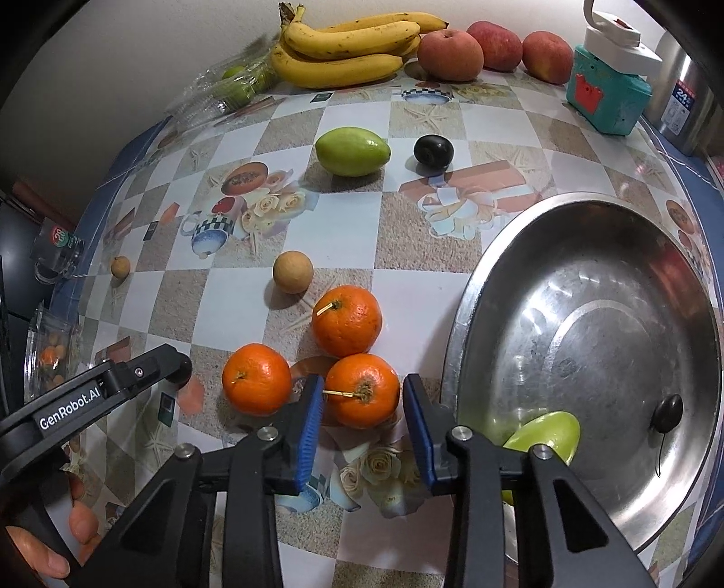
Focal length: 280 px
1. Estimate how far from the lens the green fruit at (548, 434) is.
9.7 centimeters
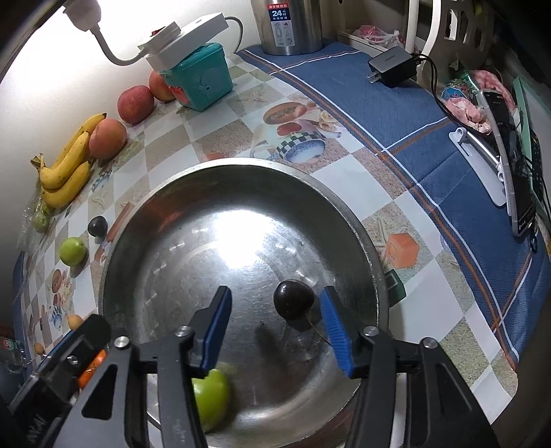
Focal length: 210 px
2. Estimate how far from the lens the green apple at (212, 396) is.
11.6 centimeters
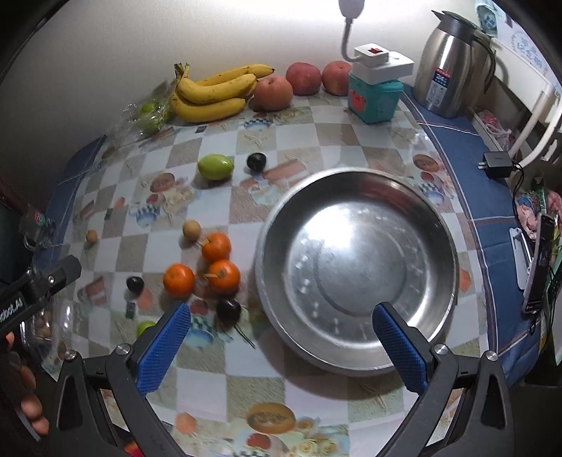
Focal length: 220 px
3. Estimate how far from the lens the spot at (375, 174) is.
24.5 centimeters
